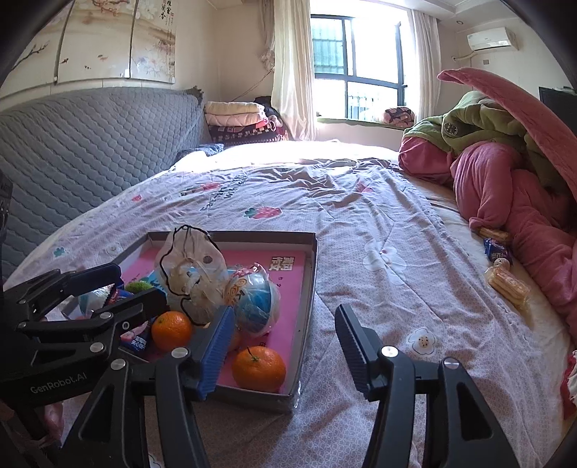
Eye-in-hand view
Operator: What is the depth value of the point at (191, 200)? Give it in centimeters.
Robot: Approximately 51.4 cm.
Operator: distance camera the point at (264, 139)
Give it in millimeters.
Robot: 1724 mm from the camera.
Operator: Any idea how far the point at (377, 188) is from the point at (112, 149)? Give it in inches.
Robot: Around 42.6 in.
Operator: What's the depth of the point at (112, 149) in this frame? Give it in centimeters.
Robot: Close to 69.3 cm.
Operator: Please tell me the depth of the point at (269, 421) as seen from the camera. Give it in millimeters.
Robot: About 126 mm from the camera.
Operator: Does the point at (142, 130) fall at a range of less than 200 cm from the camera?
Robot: Yes
